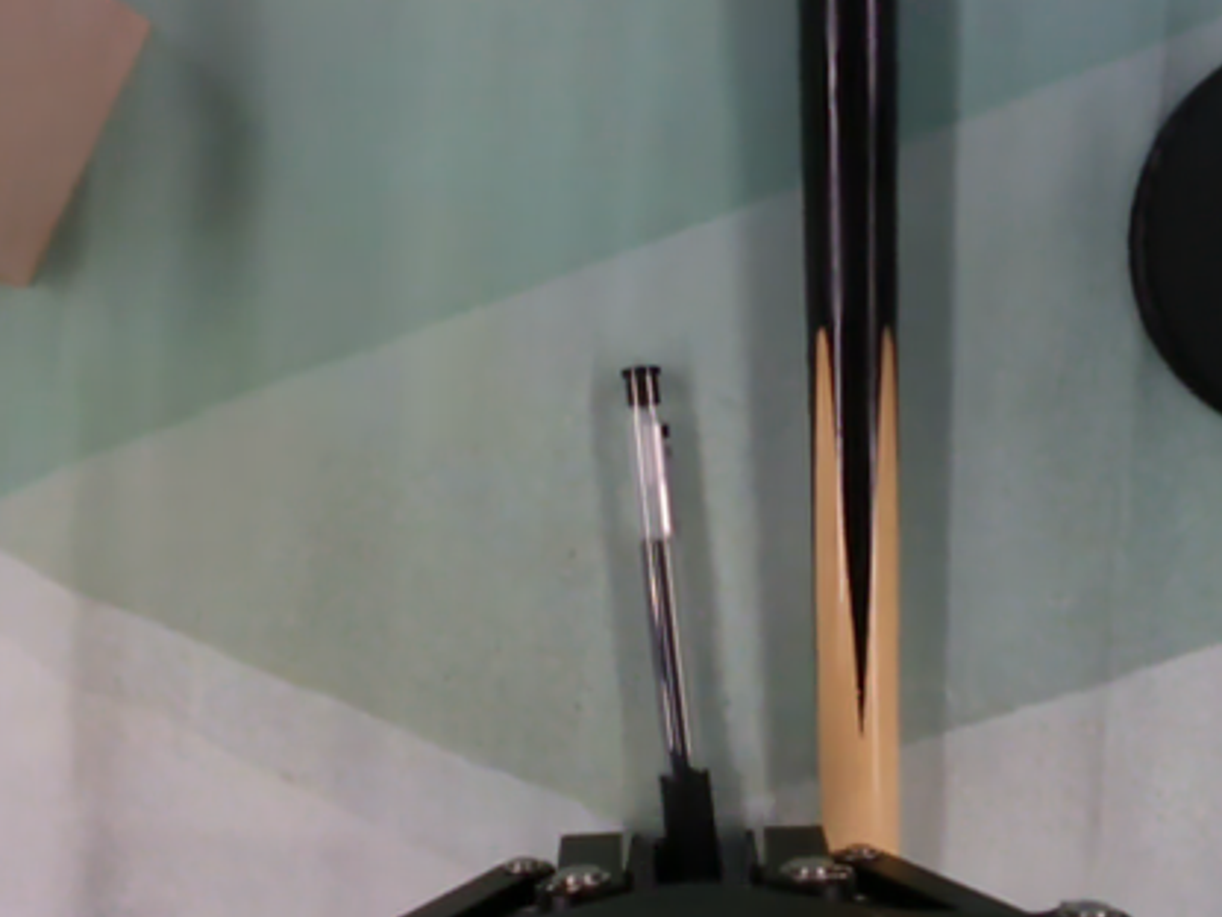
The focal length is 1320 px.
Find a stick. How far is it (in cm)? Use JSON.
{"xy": [865, 477], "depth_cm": 25.9}
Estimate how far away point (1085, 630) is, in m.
0.276
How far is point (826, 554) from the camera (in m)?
0.262
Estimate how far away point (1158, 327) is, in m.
0.267
